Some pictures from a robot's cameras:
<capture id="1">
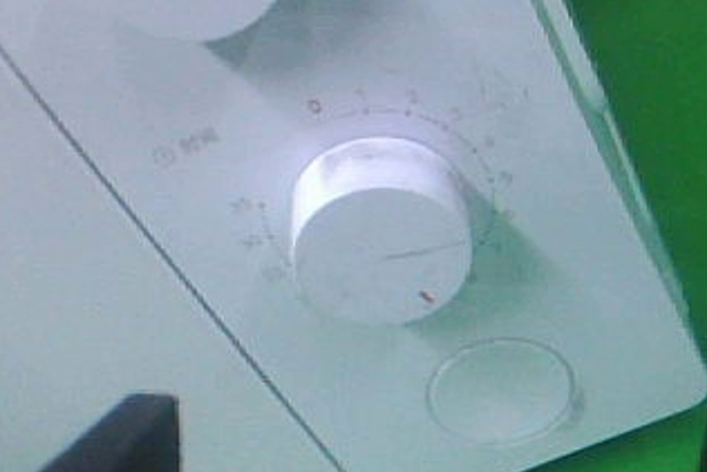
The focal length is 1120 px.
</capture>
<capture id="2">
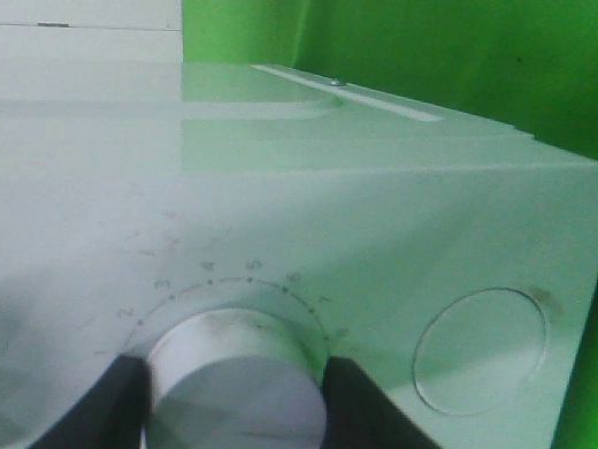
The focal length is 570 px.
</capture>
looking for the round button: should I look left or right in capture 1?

Right

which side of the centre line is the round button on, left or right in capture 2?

Right

